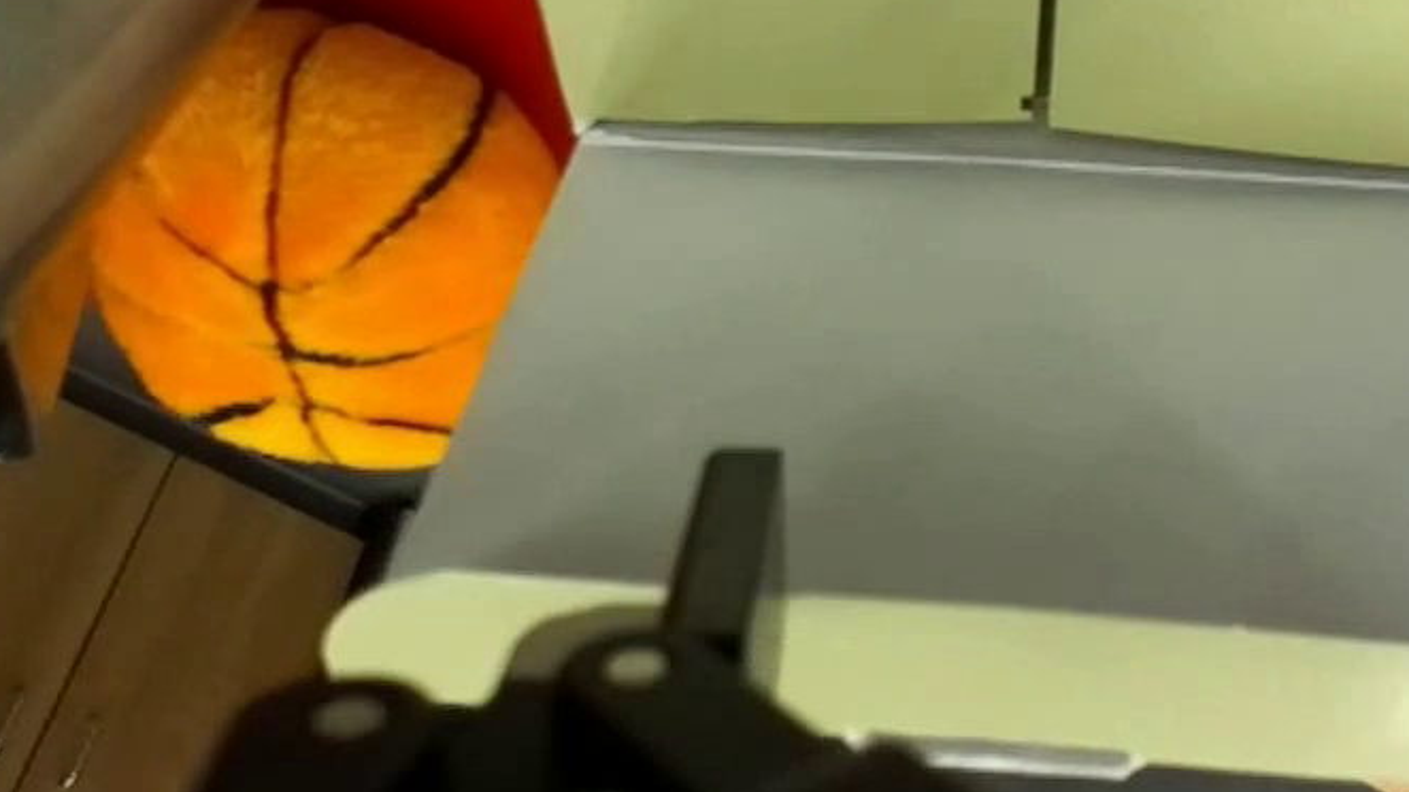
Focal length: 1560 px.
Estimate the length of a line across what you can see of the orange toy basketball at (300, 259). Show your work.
Physical span ≈ 12.6 cm
Endpoints: (226, 439), (394, 36)
Apparent span = √((394 - 226)² + (439 - 36)²) = 437 px
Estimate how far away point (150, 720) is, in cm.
220.5
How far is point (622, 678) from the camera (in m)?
0.111
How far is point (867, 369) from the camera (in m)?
0.210
